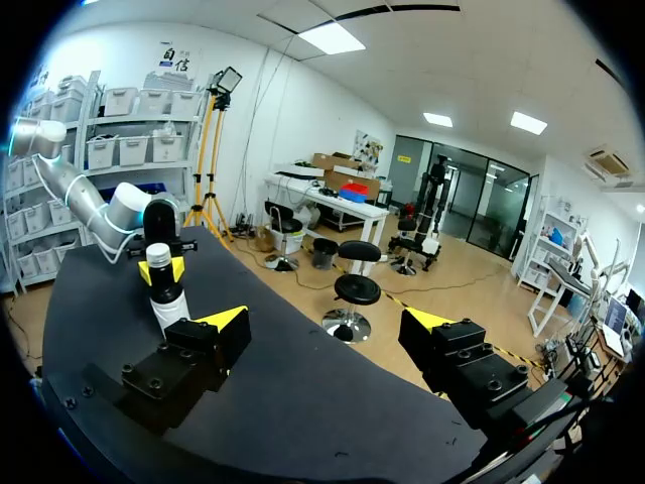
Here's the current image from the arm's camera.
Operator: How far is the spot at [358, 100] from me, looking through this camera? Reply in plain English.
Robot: 3.28 meters, roughly.
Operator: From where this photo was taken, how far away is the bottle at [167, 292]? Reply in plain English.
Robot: Roughly 0.24 meters from the viewpoint.
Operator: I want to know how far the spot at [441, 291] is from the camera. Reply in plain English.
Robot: It's roughly 2.11 meters from the lens.
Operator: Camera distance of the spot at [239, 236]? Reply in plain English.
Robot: That's 2.57 meters.
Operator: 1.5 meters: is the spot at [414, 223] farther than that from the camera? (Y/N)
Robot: Y.
